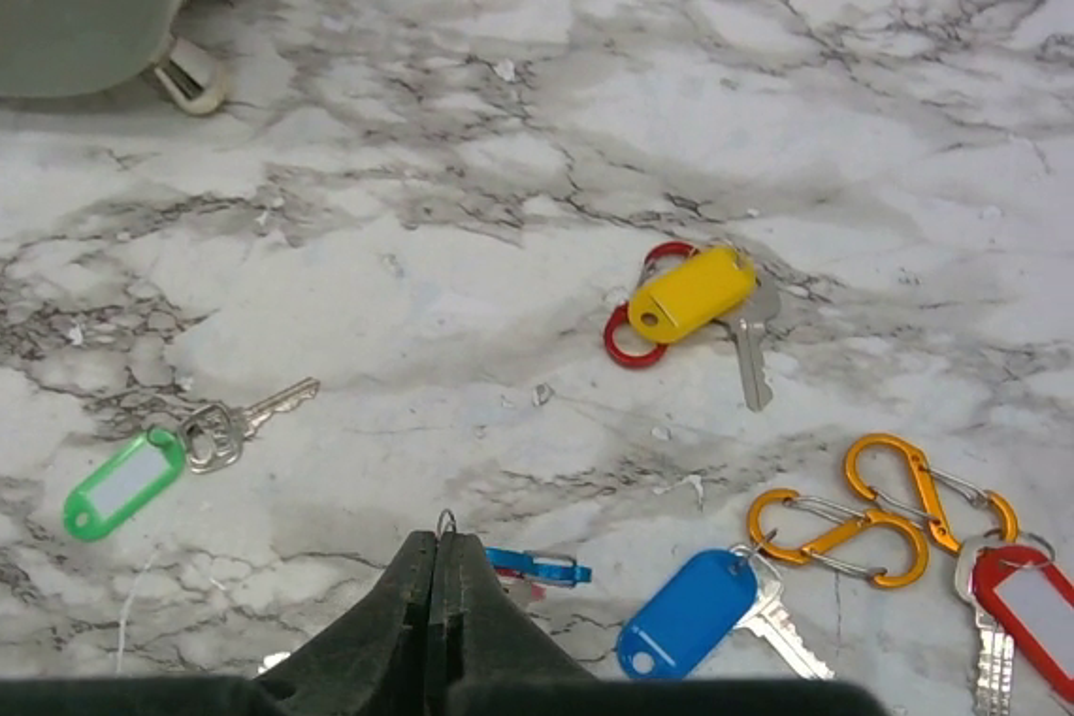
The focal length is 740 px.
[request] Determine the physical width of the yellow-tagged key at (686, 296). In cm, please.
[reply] About 2.1 centimeters across.
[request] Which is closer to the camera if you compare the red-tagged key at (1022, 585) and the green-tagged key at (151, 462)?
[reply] The red-tagged key is closer to the camera.
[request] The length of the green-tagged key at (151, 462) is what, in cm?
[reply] Somewhere around 5.0 centimeters.
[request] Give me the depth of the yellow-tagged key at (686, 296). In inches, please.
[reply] Looks like 9.7 inches.
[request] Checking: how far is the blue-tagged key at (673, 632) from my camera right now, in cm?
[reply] 21.6 centimeters, roughly.
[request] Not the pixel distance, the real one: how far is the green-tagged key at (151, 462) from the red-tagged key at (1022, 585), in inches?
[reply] Around 10.8 inches, point to point.
